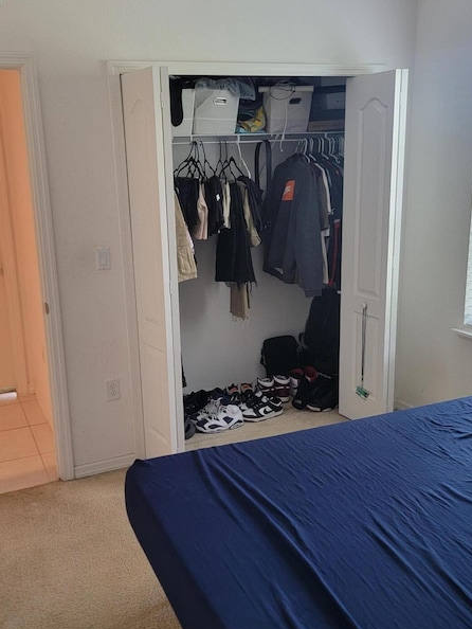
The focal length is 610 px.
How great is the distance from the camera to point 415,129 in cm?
368

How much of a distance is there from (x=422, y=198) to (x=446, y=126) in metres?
0.43

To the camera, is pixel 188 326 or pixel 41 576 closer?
pixel 41 576

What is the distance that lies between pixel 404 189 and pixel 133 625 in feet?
9.28

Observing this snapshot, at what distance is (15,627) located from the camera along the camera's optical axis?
7.22 feet

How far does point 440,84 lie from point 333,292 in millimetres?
1438

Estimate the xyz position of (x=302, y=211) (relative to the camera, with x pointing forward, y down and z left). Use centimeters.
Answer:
(371, -62, -40)

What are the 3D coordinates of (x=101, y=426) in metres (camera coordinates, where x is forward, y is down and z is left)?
(3.27, 0.60, 0.73)

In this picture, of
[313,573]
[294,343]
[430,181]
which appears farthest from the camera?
[294,343]

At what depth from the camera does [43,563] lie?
2558mm

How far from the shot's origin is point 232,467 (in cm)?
205

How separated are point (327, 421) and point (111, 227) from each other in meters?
1.80

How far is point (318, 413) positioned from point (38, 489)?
179cm

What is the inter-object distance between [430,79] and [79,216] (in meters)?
2.15

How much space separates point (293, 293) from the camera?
14.2 feet

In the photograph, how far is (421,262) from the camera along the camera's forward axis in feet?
12.3

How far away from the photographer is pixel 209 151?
3.80 metres

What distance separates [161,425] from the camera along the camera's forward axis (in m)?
3.10

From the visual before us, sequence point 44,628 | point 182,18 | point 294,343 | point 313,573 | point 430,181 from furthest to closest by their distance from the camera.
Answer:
point 294,343, point 430,181, point 182,18, point 44,628, point 313,573

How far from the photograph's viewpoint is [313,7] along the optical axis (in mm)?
3322

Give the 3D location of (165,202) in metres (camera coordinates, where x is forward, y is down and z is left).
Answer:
(2.74, -0.51, 0.32)

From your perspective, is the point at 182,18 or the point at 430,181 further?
the point at 430,181

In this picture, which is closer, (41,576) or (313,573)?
(313,573)
